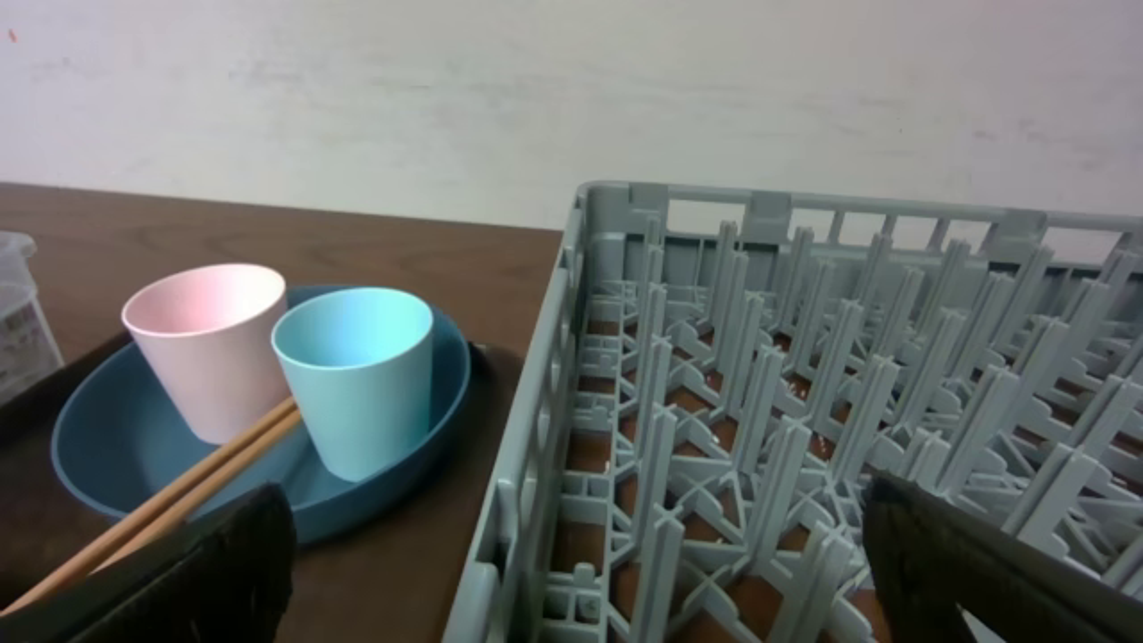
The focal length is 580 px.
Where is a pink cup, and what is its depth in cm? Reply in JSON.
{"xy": [175, 309], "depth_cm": 31.4}
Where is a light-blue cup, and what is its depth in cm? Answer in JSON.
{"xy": [354, 336], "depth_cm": 31.4}
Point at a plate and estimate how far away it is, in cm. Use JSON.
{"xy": [125, 443], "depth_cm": 30.4}
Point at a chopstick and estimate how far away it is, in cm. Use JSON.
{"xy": [149, 524], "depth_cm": 21.9}
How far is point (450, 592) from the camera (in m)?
0.260
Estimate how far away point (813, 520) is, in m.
0.282
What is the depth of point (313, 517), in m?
0.249
